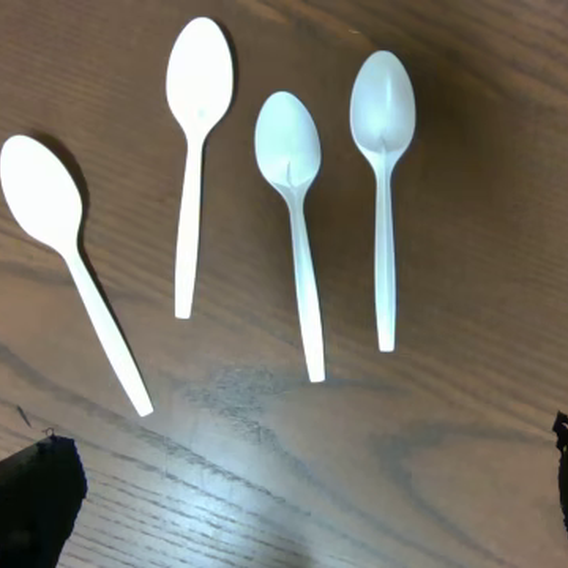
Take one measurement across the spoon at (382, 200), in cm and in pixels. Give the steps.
Actual size ~ 17.1 cm
Edges: (382, 51), (382, 351)
Size in the image = 351 - 51 = 300 px
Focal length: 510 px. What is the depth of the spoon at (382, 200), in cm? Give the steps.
Depth = focal length * actual size / size in the image = 510 * 17.1 / 300 = 29.1 cm
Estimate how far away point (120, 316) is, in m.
0.287
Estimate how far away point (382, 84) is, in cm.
29.0
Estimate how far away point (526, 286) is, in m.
0.295
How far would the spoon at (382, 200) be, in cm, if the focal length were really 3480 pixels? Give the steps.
Depth = focal length * actual size / size in the image = 3480 * 17.1 / 300 = 198.4 cm
